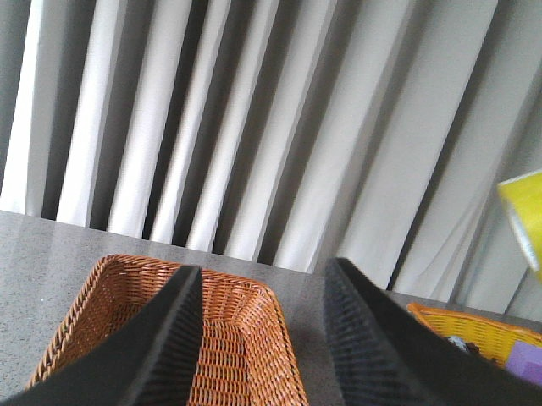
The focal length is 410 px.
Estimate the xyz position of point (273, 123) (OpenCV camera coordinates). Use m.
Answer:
(0.005, -0.113, 0.774)

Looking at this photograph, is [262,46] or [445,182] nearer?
[262,46]

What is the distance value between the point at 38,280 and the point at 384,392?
610 millimetres

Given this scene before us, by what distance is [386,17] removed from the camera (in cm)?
72.3

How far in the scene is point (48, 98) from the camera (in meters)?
0.704

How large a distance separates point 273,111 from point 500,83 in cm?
44.7

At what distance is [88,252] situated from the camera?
2.226 feet

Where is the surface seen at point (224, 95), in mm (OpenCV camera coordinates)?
(-84, -162, 754)

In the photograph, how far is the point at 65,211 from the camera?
766 mm

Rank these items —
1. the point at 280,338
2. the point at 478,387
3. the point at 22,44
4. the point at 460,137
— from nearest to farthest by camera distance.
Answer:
the point at 478,387 < the point at 280,338 < the point at 22,44 < the point at 460,137

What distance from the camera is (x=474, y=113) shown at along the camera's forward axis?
0.837 metres

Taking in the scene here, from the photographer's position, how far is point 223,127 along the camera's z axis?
0.765 meters

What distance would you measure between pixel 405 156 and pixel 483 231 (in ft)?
0.903

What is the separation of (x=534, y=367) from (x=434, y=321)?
15.2cm

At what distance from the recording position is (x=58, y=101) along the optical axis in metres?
0.719

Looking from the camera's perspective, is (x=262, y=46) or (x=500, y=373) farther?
(x=262, y=46)

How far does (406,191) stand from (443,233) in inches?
5.44

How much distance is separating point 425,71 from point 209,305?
57.5cm

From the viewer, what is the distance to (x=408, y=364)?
0.068m

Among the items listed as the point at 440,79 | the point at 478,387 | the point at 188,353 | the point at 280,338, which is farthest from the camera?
the point at 440,79

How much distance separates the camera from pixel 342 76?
766mm

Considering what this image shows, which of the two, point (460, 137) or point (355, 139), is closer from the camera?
point (355, 139)

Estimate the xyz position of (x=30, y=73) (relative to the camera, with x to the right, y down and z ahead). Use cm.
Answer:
(-38.8, -17.9, 67.3)
